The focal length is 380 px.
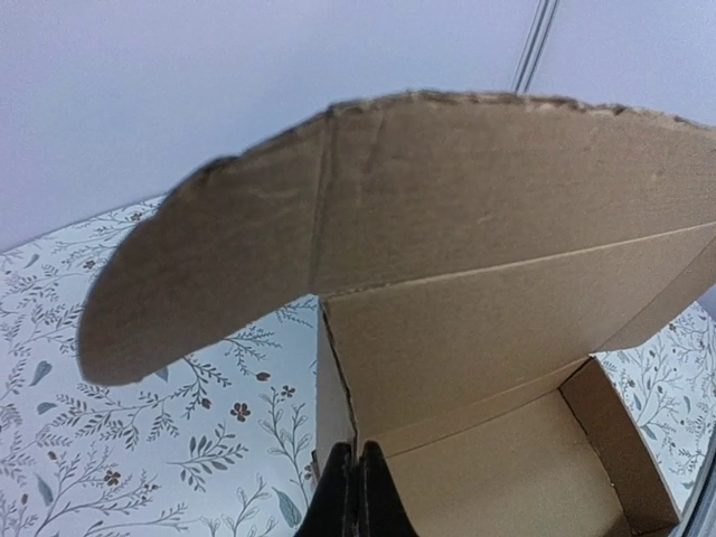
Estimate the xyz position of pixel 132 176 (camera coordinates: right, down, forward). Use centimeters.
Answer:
(-28.7, -11.2, 42.9)

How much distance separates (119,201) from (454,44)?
0.596 meters

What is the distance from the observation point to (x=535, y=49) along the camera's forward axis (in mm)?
677

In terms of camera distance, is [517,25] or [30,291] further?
[517,25]

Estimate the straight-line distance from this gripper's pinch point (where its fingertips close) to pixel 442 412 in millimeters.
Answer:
172

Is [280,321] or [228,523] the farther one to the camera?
[280,321]

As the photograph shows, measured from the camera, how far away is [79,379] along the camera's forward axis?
0.282 meters

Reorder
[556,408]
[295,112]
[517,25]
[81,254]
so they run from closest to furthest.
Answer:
[556,408] → [81,254] → [295,112] → [517,25]

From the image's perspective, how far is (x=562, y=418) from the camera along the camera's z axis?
31.7cm

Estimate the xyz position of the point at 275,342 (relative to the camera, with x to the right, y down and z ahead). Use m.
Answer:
(-0.075, 0.076, 0.352)

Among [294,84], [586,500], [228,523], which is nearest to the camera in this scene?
[228,523]

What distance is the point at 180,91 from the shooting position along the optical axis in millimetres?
396

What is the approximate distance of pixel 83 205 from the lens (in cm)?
40.6

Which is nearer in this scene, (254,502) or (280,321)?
(254,502)

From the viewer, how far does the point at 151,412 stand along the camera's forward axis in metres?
0.281

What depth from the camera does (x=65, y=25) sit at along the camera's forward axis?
0.260m

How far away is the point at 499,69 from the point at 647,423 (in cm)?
69.9

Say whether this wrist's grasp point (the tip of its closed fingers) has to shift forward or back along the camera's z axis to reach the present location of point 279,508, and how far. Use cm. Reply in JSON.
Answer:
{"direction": "back", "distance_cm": 3.0}

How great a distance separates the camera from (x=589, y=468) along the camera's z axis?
0.925 feet

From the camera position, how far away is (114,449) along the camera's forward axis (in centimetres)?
25.0

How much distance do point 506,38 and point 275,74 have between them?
19.43 inches

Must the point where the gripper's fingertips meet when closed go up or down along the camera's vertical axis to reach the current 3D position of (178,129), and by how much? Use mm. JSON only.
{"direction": "up", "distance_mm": 222}

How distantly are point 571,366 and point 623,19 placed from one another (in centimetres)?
67.9

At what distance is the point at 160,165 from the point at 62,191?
0.137 meters

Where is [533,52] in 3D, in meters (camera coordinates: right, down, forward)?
(0.389, -0.459, 0.682)

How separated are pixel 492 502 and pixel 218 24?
0.561m

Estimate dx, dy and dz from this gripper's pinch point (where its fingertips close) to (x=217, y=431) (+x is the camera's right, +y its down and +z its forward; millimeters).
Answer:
(-114, 87, 190)
